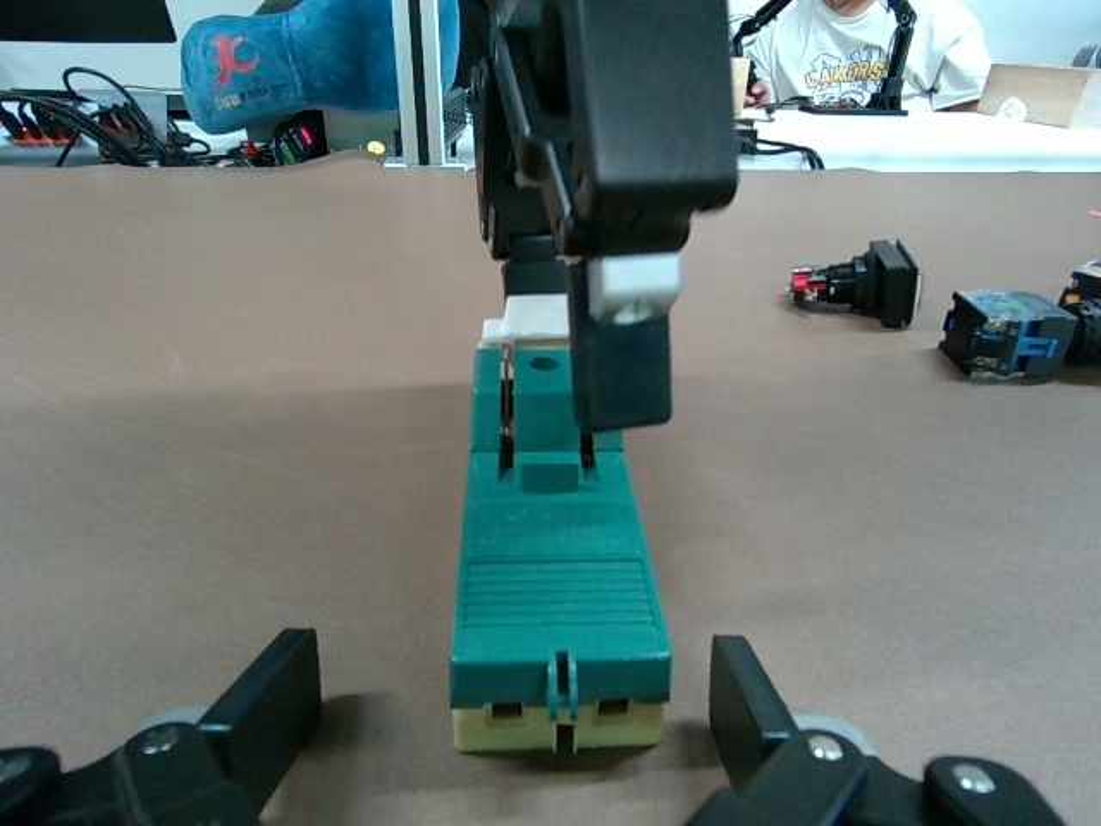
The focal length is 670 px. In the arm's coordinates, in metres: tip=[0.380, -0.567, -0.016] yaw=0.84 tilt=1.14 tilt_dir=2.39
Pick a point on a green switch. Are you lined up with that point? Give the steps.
Green switch: pixel (554, 584)
Where the gripper would land if lowered vertically: (514, 672)
Gap right in the image: about 0.009 m
Gap up in the image: about -0.005 m (as if seen from straight overhead; perspective puts the point's pixel above the landing spot)
Image right, in the arm's axes = (cos(yaw), sin(yaw)) = (cos(0.84), sin(0.84)) = (0.667, 0.745)
Image up, in the arm's axes = (-sin(yaw), cos(yaw)) = (-0.745, 0.667)
Move = gap right * image right + gap up * image up = 0.009 * (0.667, 0.745) + (-0.005) * (-0.745, 0.667) = (0.010, 0.003) m
Target = tip + move = (0.380, -0.567) + (0.010, 0.003) = (0.390, -0.564) m
Distance to move = sqrt(0.010^2 + 0.003^2) = 0.010 m
Lined up (within 0.02 m)? 0.010 < 0.02, so yes
